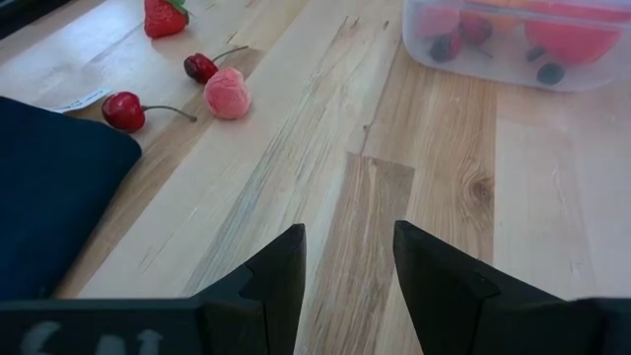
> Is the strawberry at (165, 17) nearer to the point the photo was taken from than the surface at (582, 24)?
No
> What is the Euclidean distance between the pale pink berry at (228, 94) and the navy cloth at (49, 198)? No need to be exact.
I'd say 11 cm.
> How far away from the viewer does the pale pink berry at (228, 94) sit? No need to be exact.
The depth is 20 cm.
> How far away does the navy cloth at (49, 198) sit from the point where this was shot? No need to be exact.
Depth: 15 cm.
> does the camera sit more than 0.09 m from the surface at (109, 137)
Yes
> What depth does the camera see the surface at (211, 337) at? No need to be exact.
4 cm or so.
